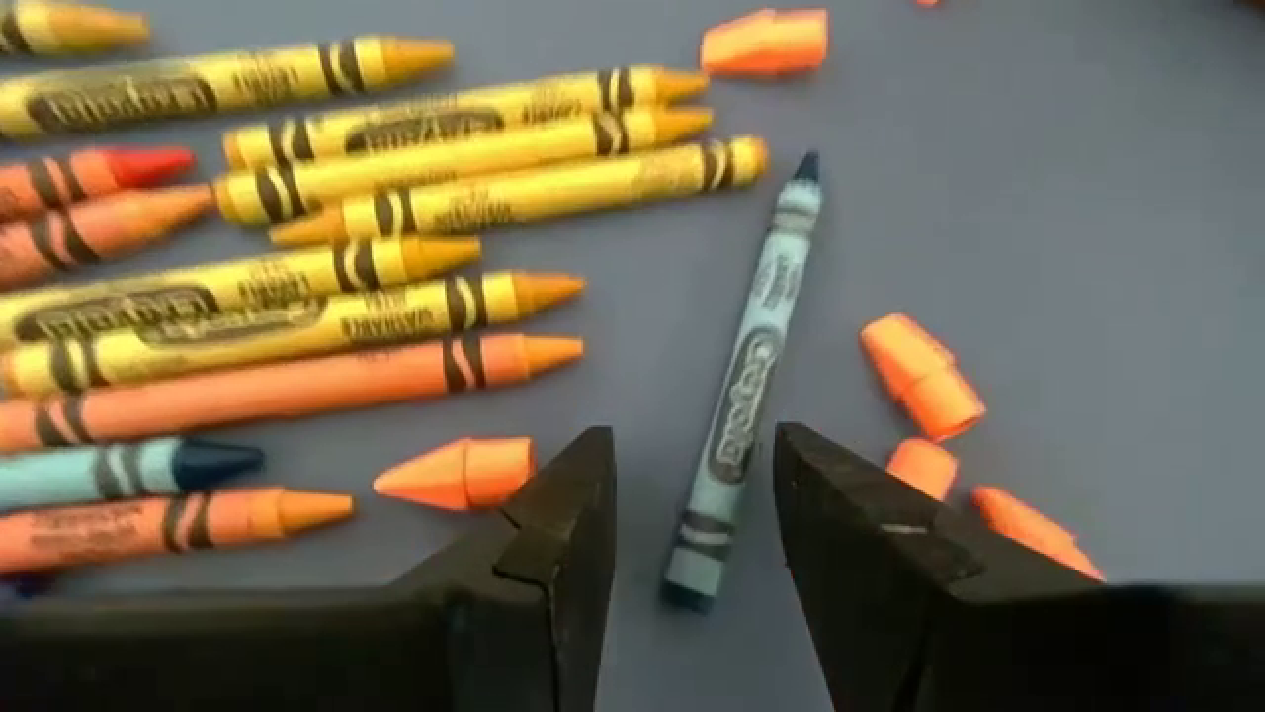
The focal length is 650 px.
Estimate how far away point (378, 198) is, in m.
0.115
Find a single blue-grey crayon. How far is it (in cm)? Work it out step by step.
Pixel: (748, 386)
Edge pixels: (683, 608), (813, 152)
Apparent size = √((813 - 683)² + (608 - 152)²) = 474 px
True size ≈ 8.9 cm
Depth = focal length × true size / apparent size = 650 × 8.9 / 474 = 12.2 cm
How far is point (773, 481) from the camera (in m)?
0.108
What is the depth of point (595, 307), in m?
0.119
